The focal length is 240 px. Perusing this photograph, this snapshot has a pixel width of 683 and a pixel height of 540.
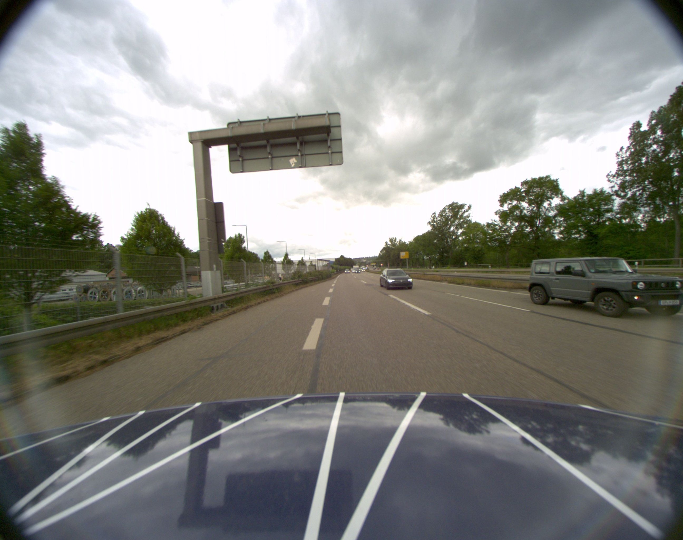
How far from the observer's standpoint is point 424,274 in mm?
28333

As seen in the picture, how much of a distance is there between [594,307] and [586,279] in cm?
122

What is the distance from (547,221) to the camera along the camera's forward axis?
123 ft

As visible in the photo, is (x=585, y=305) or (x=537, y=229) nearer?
(x=585, y=305)

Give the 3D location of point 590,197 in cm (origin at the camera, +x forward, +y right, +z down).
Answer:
(3021, 3116, -944)

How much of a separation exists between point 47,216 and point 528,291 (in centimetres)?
1606

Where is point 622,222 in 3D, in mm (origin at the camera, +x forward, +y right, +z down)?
(28649, 33366, -5953)

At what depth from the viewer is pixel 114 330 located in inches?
199

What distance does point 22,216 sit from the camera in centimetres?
632

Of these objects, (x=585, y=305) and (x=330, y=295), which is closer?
(x=585, y=305)

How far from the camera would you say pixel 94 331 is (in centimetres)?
463

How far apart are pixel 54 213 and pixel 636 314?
17.2 m

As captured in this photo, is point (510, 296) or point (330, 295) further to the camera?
point (330, 295)

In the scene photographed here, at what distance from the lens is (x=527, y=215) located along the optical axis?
37458 millimetres

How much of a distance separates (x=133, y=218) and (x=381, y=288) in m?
17.3

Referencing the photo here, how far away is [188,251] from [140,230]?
9.61 ft

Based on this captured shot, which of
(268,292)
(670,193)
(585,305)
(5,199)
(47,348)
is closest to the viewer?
(47,348)

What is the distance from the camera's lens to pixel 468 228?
189 ft

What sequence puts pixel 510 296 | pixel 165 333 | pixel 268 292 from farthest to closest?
pixel 268 292 → pixel 510 296 → pixel 165 333

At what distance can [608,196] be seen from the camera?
24.9 metres

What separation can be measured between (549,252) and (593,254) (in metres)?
8.92

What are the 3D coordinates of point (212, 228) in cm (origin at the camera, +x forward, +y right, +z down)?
(913, -495, -166)

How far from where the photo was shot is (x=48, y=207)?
282 inches
